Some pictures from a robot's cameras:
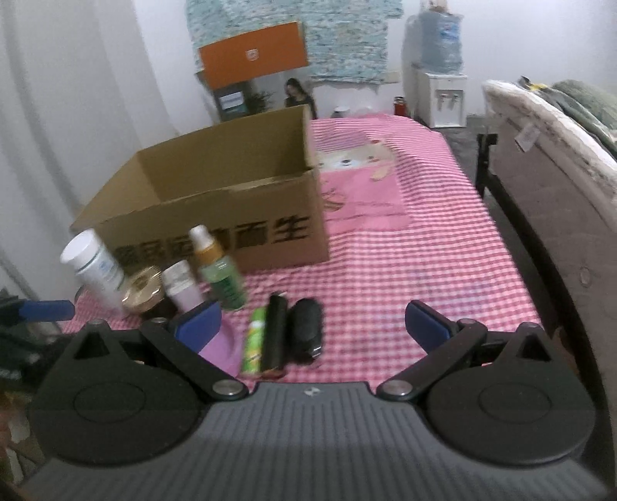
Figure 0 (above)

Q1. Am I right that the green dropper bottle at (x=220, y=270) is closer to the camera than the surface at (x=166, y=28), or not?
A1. yes

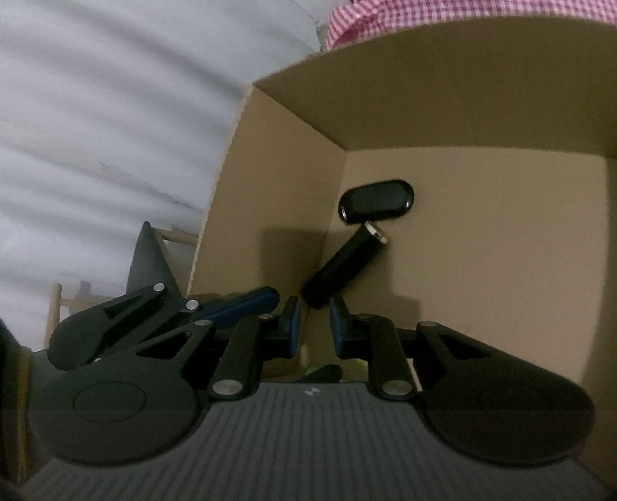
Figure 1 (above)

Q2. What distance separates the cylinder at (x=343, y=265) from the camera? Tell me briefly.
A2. Maybe 0.219 meters.

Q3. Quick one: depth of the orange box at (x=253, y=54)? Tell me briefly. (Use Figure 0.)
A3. Close to 1.028 meters.

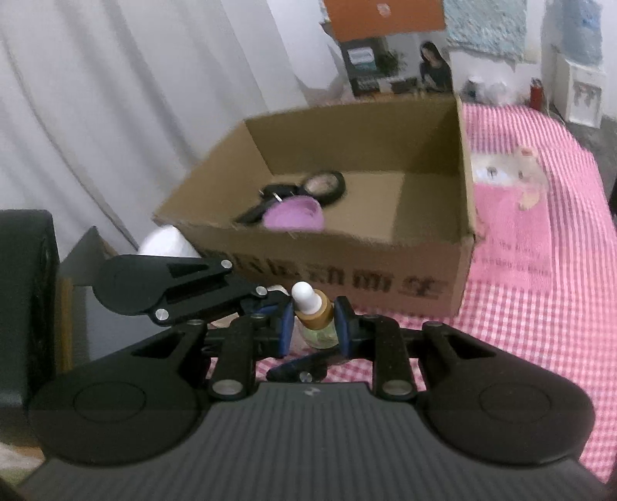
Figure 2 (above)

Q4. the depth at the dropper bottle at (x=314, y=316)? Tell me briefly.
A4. The depth is 0.134 meters.

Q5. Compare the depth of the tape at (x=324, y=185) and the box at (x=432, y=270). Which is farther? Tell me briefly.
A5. The tape is farther.

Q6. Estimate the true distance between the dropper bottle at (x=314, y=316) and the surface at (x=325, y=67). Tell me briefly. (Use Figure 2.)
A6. About 1.802 meters apart.

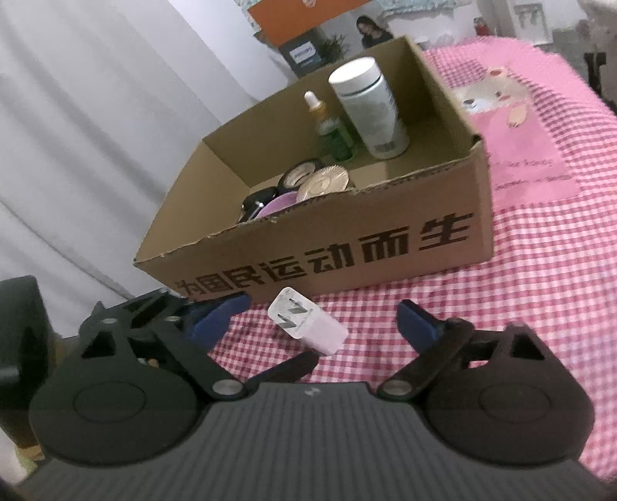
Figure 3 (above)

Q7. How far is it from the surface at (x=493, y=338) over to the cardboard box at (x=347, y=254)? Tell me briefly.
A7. About 0.128 meters.

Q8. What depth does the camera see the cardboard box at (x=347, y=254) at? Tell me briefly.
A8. Depth: 0.194 meters.

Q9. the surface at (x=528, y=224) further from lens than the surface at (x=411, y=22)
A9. no

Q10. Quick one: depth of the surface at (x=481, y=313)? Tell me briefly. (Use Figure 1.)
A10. Looks like 0.161 meters.

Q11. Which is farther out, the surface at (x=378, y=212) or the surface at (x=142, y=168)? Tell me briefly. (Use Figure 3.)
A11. The surface at (x=142, y=168) lies farther out.

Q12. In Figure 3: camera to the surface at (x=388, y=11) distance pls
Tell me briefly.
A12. It's roughly 1.250 meters from the lens.

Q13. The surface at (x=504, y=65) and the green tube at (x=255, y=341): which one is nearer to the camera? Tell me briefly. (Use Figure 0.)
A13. I'd say the green tube at (x=255, y=341).

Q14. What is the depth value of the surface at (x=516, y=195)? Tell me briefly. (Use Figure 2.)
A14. Looks like 0.294 meters.

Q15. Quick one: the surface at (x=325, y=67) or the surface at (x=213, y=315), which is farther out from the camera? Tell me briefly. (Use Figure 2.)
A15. The surface at (x=325, y=67), by depth.

